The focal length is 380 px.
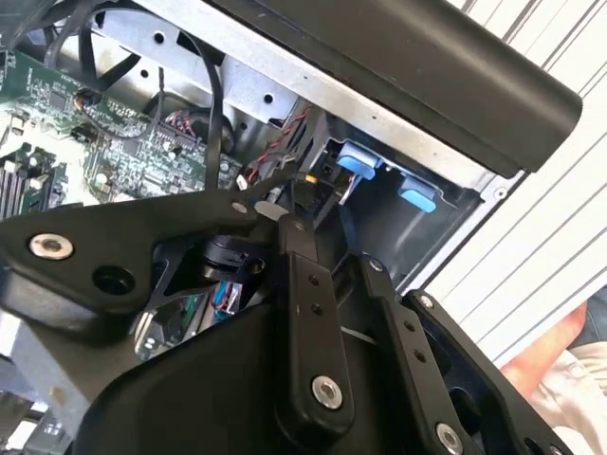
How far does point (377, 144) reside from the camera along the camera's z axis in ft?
0.515

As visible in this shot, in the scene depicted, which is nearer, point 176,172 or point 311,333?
point 311,333

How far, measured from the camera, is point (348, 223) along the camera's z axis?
0.474 ft

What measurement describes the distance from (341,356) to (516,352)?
467 mm

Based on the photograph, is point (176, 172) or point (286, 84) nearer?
point (286, 84)

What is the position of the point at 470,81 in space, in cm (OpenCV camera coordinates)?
(5.8, -5.0, 12.8)

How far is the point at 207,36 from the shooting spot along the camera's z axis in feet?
0.398

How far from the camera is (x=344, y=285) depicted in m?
0.121

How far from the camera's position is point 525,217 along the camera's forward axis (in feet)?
1.153

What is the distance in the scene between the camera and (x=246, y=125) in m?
0.298

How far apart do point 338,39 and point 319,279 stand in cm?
7.9

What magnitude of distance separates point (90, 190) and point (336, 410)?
31.9 centimetres

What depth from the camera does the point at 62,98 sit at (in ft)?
0.909

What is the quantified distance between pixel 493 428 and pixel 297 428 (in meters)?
0.051

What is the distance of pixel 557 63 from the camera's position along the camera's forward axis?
28.2 centimetres

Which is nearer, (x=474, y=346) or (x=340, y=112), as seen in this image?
(x=474, y=346)

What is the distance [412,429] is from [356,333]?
1.12 inches

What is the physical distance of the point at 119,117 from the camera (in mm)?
284

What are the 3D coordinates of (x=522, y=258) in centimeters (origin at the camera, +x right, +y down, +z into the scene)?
(22.1, 3.2, 37.5)

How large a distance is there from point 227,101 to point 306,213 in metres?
0.104

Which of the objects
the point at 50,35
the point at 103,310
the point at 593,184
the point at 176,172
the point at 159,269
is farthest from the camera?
the point at 593,184

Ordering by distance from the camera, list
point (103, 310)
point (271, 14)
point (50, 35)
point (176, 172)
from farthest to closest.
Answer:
point (176, 172)
point (50, 35)
point (271, 14)
point (103, 310)

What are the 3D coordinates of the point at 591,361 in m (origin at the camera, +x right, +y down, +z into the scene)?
(0.477, 0.223, 0.615)
